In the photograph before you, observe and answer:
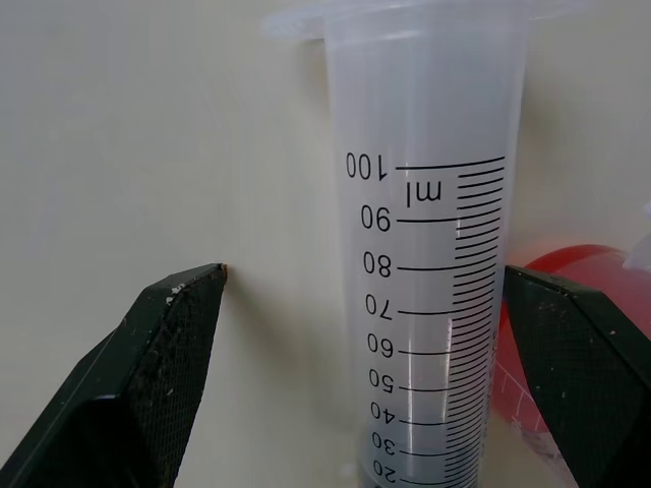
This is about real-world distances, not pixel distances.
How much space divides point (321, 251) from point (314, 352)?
1.25 inches

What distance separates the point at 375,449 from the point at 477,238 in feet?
0.189

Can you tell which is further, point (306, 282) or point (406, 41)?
point (306, 282)

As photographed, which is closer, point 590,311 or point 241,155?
point 590,311

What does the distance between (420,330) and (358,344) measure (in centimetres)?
1.5

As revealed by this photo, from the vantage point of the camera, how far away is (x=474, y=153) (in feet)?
0.234

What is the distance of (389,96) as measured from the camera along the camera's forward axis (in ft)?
0.226

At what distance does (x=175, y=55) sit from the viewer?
91 millimetres

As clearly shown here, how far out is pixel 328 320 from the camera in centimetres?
11.8

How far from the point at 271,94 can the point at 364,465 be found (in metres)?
0.096

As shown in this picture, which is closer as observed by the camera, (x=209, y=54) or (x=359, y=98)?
(x=359, y=98)

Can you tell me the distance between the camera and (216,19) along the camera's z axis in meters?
0.089

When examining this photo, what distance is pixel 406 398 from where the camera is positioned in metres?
0.088

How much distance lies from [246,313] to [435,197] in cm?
6.4

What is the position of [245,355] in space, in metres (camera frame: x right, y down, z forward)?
(-0.022, 0.032, 0.116)

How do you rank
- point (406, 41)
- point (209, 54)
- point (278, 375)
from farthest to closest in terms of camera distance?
point (278, 375), point (209, 54), point (406, 41)

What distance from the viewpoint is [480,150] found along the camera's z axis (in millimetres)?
71

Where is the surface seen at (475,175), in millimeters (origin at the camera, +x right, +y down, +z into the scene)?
(28, -13, 73)

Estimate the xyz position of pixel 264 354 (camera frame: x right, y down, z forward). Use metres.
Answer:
(-0.017, 0.032, 0.117)

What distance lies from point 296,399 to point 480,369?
0.191 feet

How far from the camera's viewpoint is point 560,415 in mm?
75

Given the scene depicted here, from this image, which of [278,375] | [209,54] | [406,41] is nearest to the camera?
[406,41]

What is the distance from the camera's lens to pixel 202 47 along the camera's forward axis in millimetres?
91
